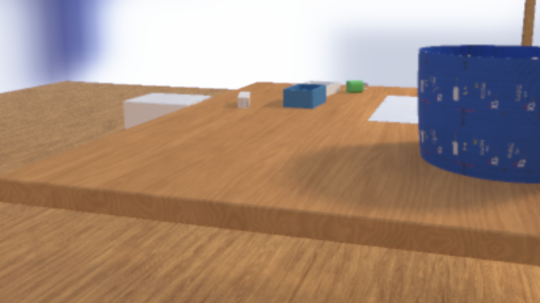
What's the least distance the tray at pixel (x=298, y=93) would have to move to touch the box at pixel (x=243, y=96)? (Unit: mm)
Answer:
70 millimeters.
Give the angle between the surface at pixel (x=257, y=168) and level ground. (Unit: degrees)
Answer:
0°.
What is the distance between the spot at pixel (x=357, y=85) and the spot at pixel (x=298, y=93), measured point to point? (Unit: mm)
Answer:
239 millimeters.
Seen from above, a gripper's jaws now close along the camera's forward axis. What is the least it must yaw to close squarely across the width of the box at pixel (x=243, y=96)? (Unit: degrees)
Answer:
90°.
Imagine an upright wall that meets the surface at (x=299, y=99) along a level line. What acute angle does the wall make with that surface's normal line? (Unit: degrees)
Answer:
90°.
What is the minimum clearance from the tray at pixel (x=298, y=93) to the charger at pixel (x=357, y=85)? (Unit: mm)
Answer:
127 millimeters.
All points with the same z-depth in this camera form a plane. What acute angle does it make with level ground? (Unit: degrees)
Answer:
75°.
